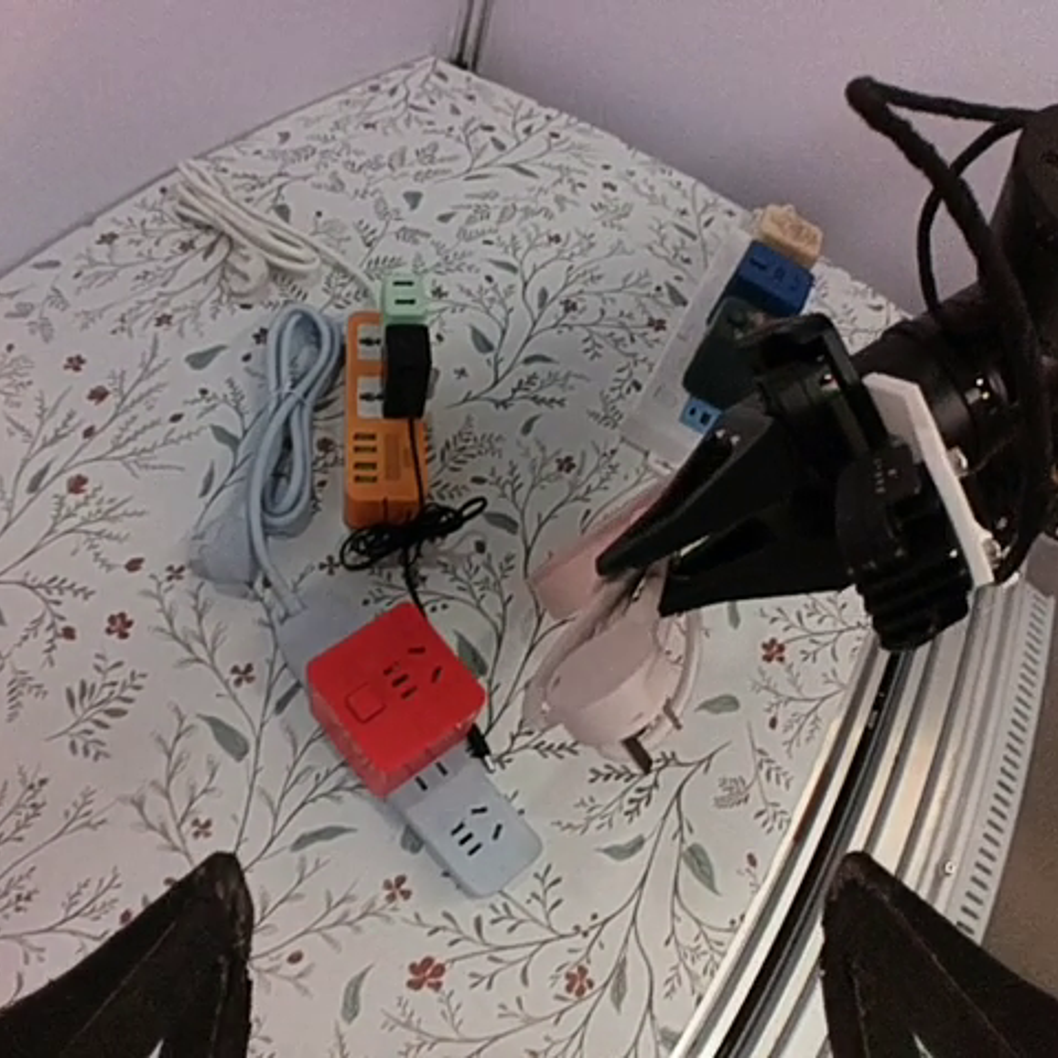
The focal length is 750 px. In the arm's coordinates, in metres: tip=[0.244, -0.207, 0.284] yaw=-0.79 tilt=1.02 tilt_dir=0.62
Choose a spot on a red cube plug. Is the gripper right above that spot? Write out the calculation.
Red cube plug: at (397, 699)
Going straight down, the gripper lands at: (392, 931)
Error right in the image ~ -0.010 m
Error up in the image ~ 0.095 m
Image right, in the arm's axes = (cos(yaw), sin(yaw)) = (cos(-0.79), sin(-0.79)) = (0.704, -0.710)
Image up, in the arm's axes = (-sin(yaw), cos(yaw)) = (0.710, 0.704)
Move = error right * image right + error up * image up = -0.010 * (0.704, -0.710) + 0.095 * (0.710, 0.704) = (0.060, 0.074) m
Goal = tip + move = (0.244, -0.207) + (0.060, 0.074) = (0.304, -0.133) m
Length of the move = sqrt(0.060**2 + 0.074**2) = 0.095 m
Lined up (within 0.02 m)? 0.095 >= 0.02, so no
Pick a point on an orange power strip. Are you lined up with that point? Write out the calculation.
Orange power strip: at (382, 494)
Going straight down, the gripper lands at: (392, 931)
Error right in the image ~ -0.026 m
Error up in the image ~ 0.235 m
Image right, in the arm's axes = (cos(yaw), sin(yaw)) = (cos(-0.79), sin(-0.79)) = (0.704, -0.710)
Image up, in the arm's axes = (-sin(yaw), cos(yaw)) = (0.710, 0.704)
Move = error right * image right + error up * image up = -0.026 * (0.704, -0.710) + 0.235 * (0.710, 0.704) = (0.149, 0.184) m
Goal = tip + move = (0.244, -0.207) + (0.149, 0.184) = (0.393, -0.023) m
Length of the move = sqrt(0.149**2 + 0.184**2) = 0.237 m
Lined up (within 0.02 m)? 0.237 >= 0.02, so no
